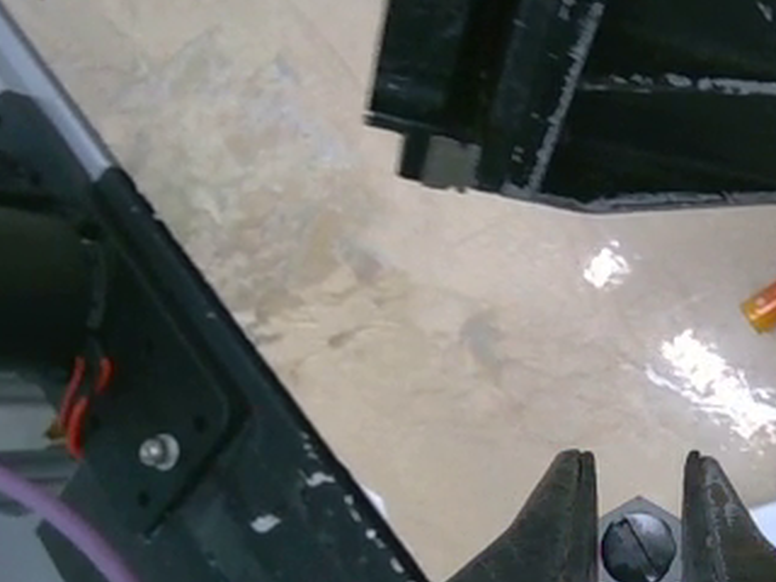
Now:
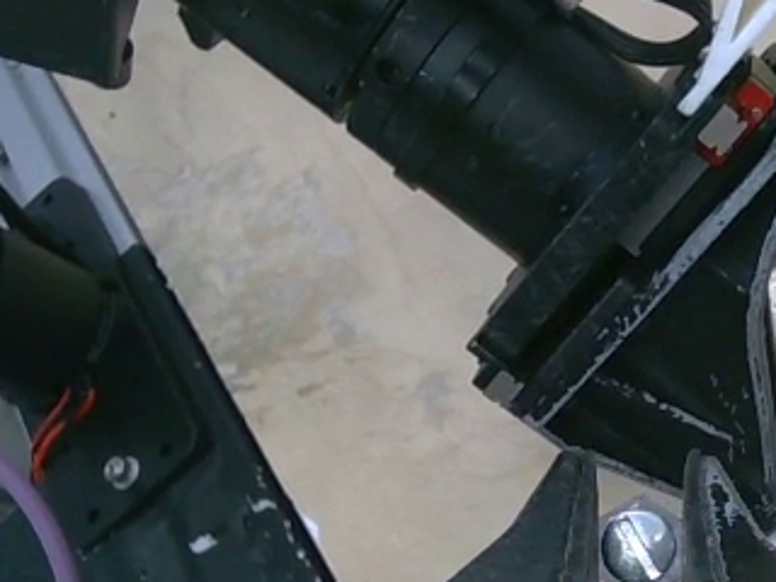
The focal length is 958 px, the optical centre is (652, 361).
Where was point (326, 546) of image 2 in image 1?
[397, 524]
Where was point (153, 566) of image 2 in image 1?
[220, 550]
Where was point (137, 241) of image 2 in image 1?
[108, 162]
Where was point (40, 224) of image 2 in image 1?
out of view
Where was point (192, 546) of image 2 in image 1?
[255, 527]
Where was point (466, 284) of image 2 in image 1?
[497, 199]
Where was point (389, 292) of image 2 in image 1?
[407, 212]
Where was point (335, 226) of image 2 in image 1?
[328, 129]
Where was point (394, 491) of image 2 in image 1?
[458, 458]
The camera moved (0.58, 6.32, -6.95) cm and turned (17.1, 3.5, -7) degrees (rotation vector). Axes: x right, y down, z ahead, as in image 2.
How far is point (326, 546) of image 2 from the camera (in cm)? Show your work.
Same point in image 1: (397, 524)
Lens distortion: small
With the camera's turn undone = (397, 524) rotated by (-17.1, -3.5, 7) degrees = (265, 808)
Shift in y = 808 - 546 = 262 px
Pixels from centre = 808 - 361 = 447 px
Depth = (focal length * move down - pixels from centre * move ahead) / shift = (958 * 6.32 - 447 * (-6.95)) / 262 = (6054.56 - (-3106.65)) / 262 = 9161.21 / 262 = 35.0 cm
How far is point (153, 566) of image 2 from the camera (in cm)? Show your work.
Same point in image 1: (220, 550)
Lens distortion: small
With the camera's turn undone = (220, 550) rotated by (-17.1, -3.5, 7) degrees = (54, 818)
Shift in y = 818 - 566 = 252 px
Pixels from centre = 818 - 361 = 457 px
Depth = (focal length * move down - pixels from centre * move ahead) / shift = (958 * 6.32 - 457 * (-6.95)) / 252 = (6054.56 - (-3176.15)) / 252 = 9230.71 / 252 = 36.6 cm
